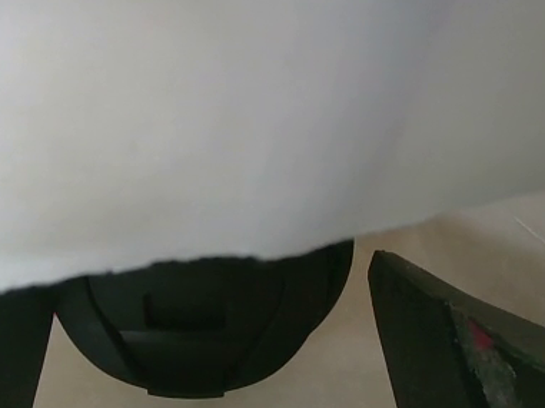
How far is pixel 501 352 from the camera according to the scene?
0.289 ft

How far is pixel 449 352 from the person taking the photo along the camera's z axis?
0.341 ft

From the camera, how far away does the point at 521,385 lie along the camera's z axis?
0.082 meters

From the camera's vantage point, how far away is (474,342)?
0.096 metres
